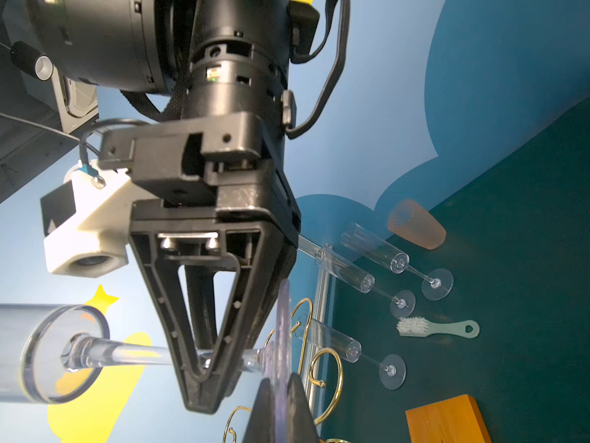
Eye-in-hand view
In this image, the depth of the spot at pixel column 66, row 70 is roughly 4.9 in.
Checking the spot at pixel column 567, row 205 against the spot at pixel column 55, row 226, the one with less depth is the spot at pixel column 55, row 226.
Relative to the camera, the spot at pixel column 551, row 243 sits at a depth of 16.9 in.
As the crow flies, the spot at pixel column 66, row 70 to the spot at pixel column 55, row 226 is 2.9 in.
The range from the camera to the spot at pixel column 109, row 380 is 18.0 in.
The photo places the spot at pixel column 280, row 418 at a depth of 2.8 in.
